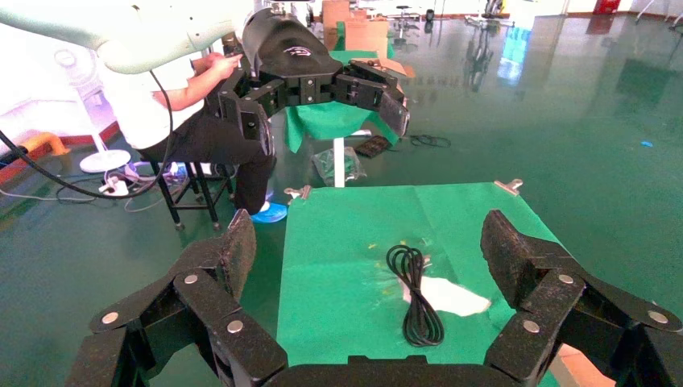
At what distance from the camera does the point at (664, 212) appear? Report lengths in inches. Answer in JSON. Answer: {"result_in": 74.6}
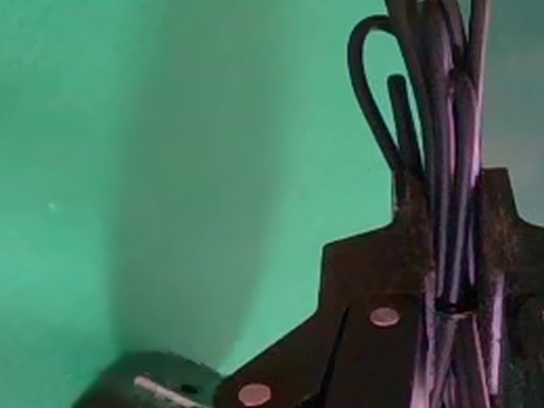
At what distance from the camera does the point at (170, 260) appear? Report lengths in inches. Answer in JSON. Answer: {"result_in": 14.4}
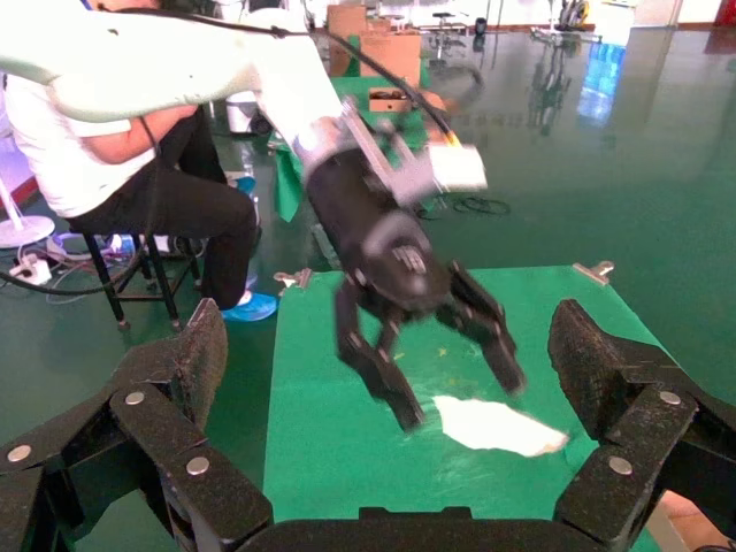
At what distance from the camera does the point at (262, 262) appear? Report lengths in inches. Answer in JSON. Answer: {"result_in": 82.0}
